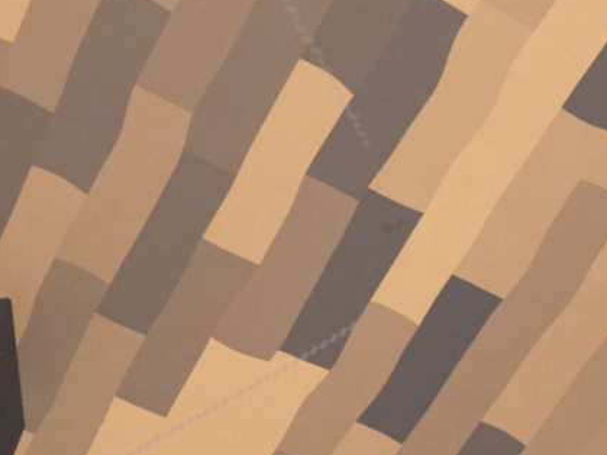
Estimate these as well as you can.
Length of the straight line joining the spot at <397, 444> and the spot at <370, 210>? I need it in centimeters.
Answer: 3.8
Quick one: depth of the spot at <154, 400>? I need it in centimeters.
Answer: 13.5
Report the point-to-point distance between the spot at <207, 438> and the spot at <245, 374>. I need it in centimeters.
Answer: 1.2
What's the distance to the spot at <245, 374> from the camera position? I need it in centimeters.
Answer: 13.4
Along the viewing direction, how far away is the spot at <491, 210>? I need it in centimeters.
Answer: 12.6
